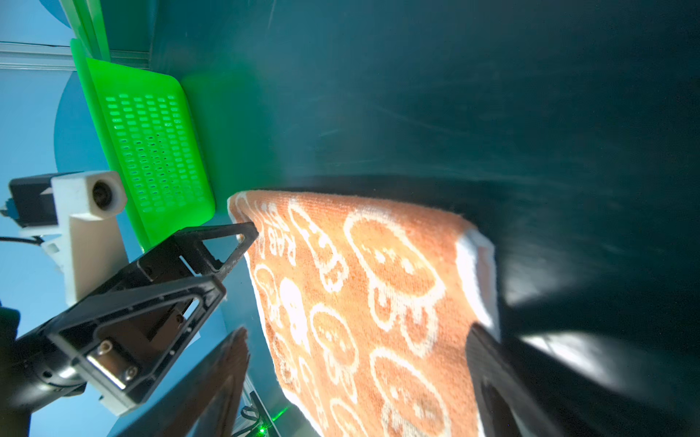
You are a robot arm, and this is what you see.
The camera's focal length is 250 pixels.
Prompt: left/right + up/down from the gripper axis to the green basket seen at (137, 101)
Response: Shift 25.6 cm to the left and 5.7 cm up.

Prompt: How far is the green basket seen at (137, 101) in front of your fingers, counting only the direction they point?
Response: I'd say 25.6 cm.

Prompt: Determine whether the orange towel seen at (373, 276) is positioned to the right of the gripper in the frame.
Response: Yes

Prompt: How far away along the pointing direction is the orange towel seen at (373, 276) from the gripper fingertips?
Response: 3.2 cm along the approach axis.

